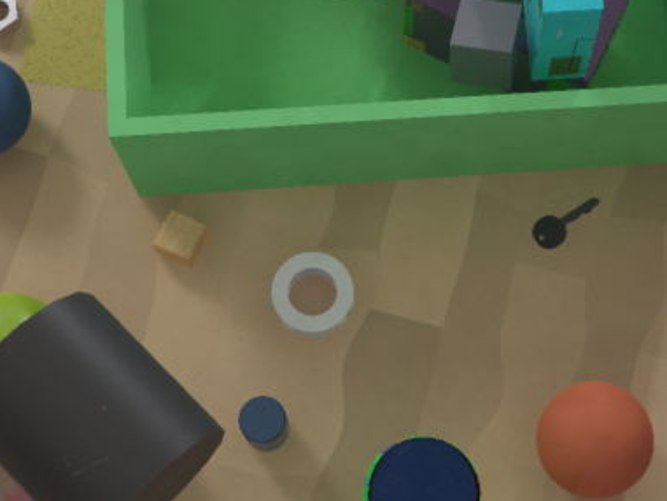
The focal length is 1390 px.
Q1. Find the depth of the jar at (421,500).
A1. 0.739 metres

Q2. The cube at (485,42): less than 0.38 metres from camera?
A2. no

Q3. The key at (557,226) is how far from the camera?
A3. 0.921 metres

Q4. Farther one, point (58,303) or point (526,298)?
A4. point (526,298)

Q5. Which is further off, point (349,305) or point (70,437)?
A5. point (349,305)

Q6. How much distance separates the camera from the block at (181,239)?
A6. 0.903 metres

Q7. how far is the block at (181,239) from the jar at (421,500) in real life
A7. 0.261 metres

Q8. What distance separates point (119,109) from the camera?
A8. 0.822 metres

